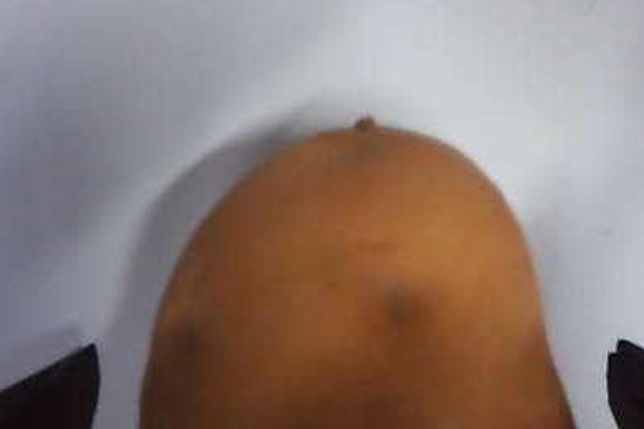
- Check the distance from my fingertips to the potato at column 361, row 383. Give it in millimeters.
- 33 mm
